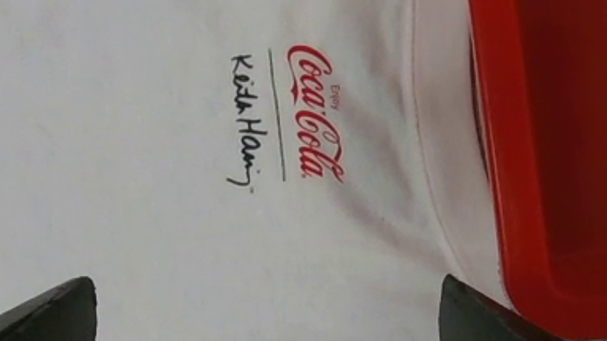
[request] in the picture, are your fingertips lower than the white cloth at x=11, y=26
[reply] yep
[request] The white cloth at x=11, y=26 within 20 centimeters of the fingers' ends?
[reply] nope
